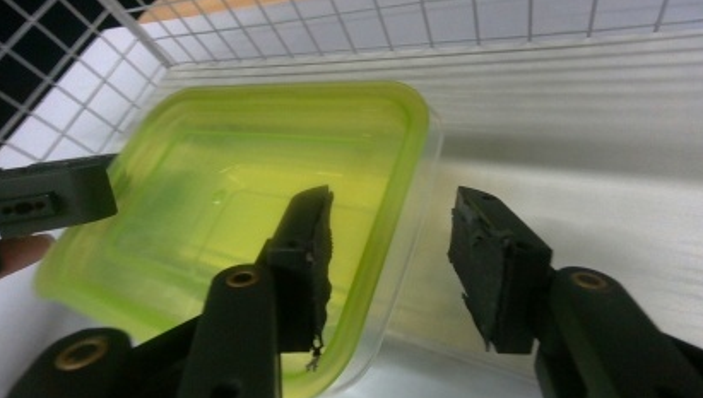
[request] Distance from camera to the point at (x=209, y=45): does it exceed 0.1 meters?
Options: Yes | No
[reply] Yes
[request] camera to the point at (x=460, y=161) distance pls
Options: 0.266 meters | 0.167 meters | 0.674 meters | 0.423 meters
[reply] 0.167 meters
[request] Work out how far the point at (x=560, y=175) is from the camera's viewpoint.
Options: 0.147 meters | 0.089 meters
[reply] 0.147 meters
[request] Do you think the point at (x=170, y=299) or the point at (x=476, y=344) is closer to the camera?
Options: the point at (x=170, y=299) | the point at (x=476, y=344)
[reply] the point at (x=476, y=344)
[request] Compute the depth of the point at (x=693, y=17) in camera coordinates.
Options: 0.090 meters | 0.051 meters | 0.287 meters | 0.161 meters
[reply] 0.161 meters
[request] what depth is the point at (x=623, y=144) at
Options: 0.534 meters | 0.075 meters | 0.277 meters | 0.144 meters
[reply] 0.144 meters
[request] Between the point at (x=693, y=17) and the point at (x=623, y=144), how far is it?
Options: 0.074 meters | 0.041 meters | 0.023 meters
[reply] 0.074 meters
